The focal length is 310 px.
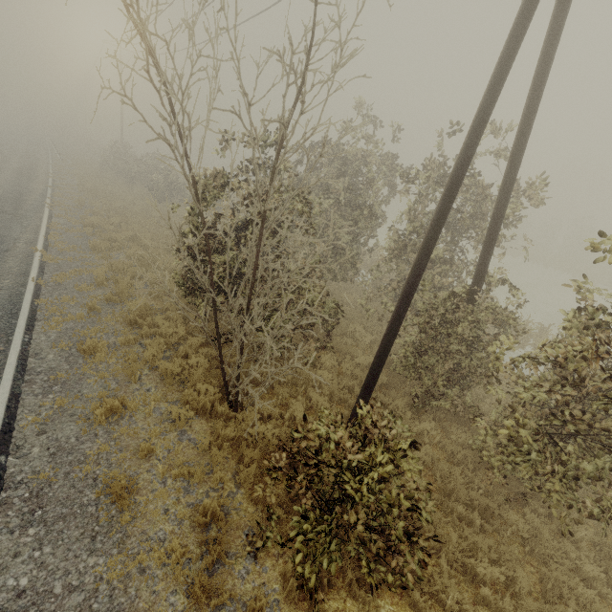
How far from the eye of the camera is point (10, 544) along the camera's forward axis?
4.30 metres

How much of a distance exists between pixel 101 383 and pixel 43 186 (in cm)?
2314

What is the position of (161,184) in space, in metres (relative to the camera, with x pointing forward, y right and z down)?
(24.55, -11.62, -9.78)

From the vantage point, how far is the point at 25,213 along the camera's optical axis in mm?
16203

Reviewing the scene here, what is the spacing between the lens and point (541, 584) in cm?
536

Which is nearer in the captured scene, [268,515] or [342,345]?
[268,515]

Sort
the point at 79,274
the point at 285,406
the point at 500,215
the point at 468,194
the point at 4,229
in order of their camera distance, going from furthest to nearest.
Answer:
the point at 4,229 > the point at 79,274 > the point at 468,194 > the point at 285,406 > the point at 500,215

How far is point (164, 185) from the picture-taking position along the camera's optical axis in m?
24.9

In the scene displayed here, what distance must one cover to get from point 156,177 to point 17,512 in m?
25.5

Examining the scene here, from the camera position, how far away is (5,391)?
6.36 meters

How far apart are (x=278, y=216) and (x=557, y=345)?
15.0 feet

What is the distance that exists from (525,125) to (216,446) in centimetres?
840

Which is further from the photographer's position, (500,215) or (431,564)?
(500,215)

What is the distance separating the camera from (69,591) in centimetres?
402

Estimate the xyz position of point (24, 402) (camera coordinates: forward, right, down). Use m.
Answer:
(6.35, -5.84, 1.99)

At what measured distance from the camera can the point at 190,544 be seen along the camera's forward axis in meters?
4.74

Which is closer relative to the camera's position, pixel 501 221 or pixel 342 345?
pixel 501 221

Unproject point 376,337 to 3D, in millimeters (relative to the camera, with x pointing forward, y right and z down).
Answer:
(11727, 2693, 1191)

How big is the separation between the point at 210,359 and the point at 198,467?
144 inches

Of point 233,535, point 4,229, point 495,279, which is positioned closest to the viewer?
point 233,535

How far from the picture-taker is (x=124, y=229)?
16.0m

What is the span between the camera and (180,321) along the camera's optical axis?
32.0 feet
